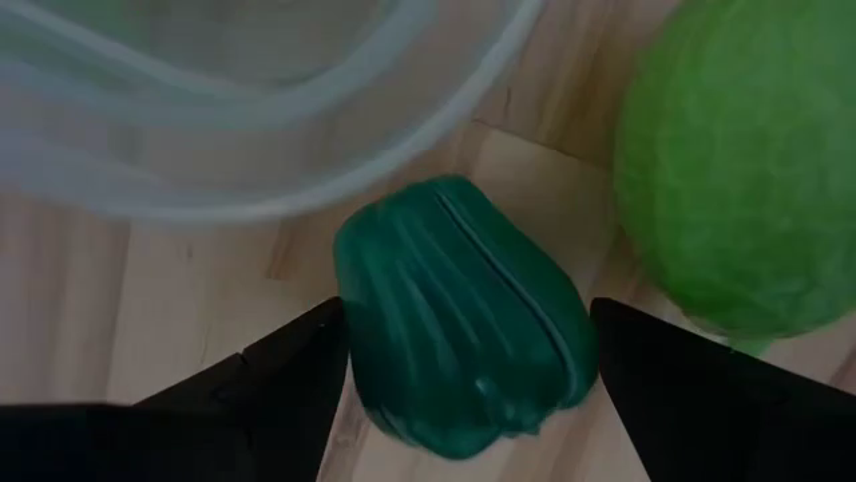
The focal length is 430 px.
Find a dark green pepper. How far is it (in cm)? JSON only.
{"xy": [474, 343], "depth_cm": 7.3}
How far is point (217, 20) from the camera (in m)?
0.085
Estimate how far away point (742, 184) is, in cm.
6.5
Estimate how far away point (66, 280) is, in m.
0.098
